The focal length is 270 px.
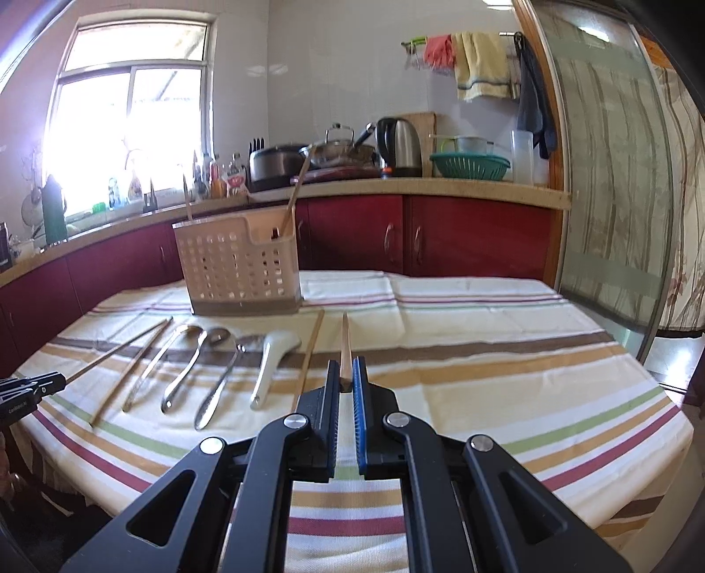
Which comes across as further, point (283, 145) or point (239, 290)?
point (283, 145)

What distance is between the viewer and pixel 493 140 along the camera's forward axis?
0.840 m

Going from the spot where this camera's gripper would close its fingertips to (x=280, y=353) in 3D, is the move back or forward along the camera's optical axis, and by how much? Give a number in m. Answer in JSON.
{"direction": "forward", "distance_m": 0.131}

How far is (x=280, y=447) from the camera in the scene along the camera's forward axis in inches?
2.41

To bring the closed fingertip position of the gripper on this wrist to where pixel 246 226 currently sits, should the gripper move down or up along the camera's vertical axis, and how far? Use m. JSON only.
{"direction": "up", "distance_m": 0.133}

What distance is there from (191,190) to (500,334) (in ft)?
5.000

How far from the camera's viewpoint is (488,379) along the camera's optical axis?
21.8 centimetres

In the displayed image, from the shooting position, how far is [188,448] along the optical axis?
0.528 ft

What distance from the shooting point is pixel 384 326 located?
32.3cm

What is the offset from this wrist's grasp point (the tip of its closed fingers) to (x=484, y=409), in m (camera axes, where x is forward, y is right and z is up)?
(0.057, 0.112, -0.051)

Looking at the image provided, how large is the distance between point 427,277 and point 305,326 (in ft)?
1.486

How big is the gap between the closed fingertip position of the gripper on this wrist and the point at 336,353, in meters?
0.150

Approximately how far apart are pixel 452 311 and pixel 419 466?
325 mm

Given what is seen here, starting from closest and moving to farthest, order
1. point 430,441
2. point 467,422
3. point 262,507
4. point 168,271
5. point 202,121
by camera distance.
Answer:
point 262,507
point 430,441
point 467,422
point 168,271
point 202,121

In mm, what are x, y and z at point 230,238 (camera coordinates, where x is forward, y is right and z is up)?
(327, -150, 84)

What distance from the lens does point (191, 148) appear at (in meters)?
1.300

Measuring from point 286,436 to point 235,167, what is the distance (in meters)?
1.525

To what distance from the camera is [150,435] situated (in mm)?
165

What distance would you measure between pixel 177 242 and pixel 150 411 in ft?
0.827

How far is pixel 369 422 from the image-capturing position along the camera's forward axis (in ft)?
0.238

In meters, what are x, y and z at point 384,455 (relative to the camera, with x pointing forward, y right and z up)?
(0.063, 0.010, -0.040)

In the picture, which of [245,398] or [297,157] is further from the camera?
[297,157]

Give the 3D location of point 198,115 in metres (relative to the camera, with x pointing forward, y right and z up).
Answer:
(1.256, -0.950, 1.221)

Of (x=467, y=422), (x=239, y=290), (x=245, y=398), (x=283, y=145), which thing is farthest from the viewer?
(x=283, y=145)

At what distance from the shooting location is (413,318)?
33.7 cm

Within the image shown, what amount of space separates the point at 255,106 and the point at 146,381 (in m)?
1.934

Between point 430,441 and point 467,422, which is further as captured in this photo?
point 467,422
